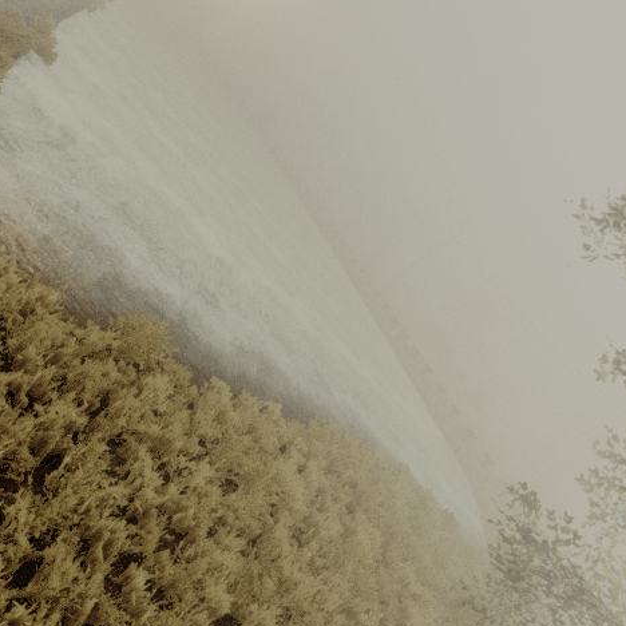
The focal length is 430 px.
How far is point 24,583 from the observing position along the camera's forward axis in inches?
146

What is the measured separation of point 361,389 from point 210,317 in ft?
30.2

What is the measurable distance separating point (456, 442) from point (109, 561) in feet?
84.3

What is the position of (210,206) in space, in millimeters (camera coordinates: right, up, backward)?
(-4131, 4331, -17096)

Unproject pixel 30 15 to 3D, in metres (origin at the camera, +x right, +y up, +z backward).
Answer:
(-7.67, 8.08, -11.22)

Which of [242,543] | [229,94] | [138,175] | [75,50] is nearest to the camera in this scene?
[242,543]

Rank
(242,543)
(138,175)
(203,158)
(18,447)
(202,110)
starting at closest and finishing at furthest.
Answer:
(18,447) → (242,543) → (138,175) → (203,158) → (202,110)

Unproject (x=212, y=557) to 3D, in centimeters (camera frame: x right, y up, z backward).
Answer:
(-116, -278, -510)

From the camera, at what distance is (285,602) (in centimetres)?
558

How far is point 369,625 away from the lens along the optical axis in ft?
22.4

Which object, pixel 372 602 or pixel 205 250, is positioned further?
pixel 205 250

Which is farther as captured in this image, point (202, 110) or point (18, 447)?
point (202, 110)

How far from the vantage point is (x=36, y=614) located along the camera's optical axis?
338 cm

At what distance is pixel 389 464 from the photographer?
13437mm

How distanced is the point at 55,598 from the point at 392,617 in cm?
604

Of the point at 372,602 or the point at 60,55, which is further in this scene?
the point at 60,55

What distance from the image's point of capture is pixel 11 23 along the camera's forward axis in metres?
9.22

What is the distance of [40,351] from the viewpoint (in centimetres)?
478

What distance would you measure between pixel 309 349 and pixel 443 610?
8.04m

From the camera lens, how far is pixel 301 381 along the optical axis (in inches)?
479

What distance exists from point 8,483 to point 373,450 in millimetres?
9848
